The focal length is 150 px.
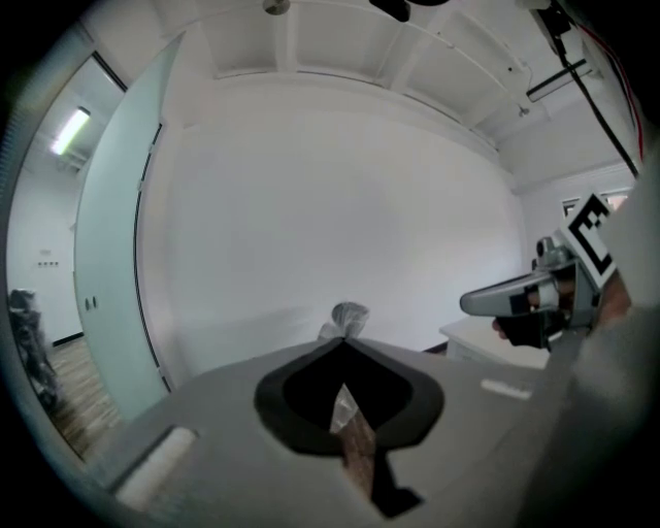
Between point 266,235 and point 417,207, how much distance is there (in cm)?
117.9

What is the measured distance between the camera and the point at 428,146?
120.4 cm

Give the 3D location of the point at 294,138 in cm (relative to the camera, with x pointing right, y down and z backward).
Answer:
(-31.3, -94.8, -98.9)

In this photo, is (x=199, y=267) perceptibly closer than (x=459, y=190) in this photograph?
Yes

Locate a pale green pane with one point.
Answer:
(114, 257)

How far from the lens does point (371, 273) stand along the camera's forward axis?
1092 millimetres

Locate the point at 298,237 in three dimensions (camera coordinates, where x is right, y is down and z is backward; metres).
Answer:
(-0.242, -0.159, -1.003)

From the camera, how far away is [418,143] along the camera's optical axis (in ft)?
3.875

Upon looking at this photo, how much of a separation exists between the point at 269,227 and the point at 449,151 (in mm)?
1982

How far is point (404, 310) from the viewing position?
3.748 feet

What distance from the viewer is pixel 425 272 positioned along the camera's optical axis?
1.173 meters

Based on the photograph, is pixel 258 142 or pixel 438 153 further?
pixel 438 153

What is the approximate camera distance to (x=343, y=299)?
105.8 cm

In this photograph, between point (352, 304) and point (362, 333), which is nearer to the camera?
point (352, 304)

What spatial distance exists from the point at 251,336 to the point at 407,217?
1.472 m

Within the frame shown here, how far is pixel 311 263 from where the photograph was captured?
3.345ft

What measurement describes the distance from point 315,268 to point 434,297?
1045 millimetres

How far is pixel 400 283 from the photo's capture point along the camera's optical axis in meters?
1.134
